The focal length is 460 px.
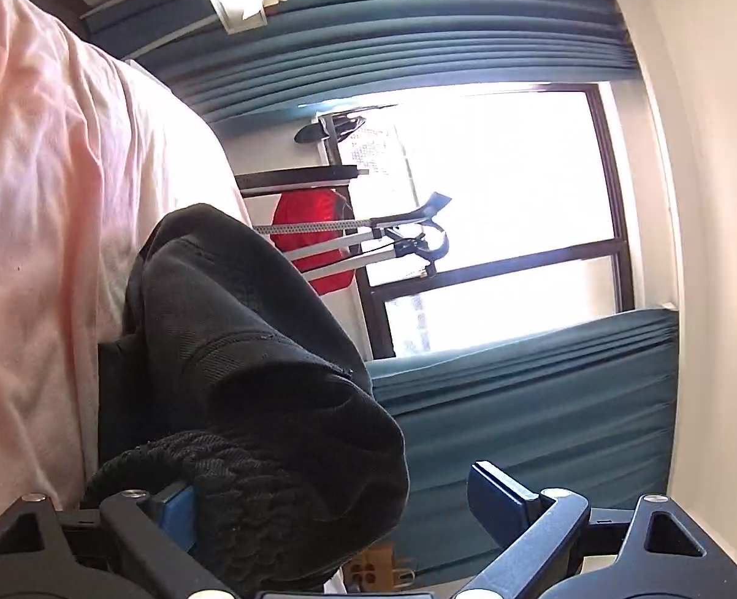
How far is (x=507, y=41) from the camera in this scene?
176.0 centimetres

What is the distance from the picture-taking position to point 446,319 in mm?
2137

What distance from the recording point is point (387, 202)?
6.897 ft

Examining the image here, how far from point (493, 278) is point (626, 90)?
1.27 metres

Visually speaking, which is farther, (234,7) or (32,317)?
(234,7)

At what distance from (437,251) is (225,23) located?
1200mm

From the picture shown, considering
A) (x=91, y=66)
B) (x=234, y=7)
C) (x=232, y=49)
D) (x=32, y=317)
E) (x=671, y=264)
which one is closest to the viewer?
(x=32, y=317)

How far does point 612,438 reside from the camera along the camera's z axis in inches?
82.70

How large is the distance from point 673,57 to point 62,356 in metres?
2.54

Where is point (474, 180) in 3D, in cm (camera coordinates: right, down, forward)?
(51.1, -58.0, 212.3)

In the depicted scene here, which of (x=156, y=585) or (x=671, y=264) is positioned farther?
(x=671, y=264)

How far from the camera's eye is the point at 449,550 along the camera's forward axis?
6.989 feet

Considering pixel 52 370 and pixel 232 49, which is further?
pixel 232 49

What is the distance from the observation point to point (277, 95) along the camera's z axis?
1683 millimetres

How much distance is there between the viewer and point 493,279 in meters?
2.15

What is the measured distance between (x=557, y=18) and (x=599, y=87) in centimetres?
46.0

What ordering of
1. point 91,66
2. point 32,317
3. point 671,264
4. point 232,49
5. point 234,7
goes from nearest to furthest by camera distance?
point 32,317 < point 91,66 < point 234,7 < point 232,49 < point 671,264

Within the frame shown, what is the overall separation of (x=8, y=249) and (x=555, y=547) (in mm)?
232

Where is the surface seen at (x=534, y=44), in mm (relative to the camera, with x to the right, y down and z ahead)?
(762, -1193, 1773)

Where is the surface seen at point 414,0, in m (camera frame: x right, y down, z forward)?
(0.216, -1.328, 1.702)

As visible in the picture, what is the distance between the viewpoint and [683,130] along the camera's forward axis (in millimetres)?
1721

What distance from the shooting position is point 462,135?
2.10m
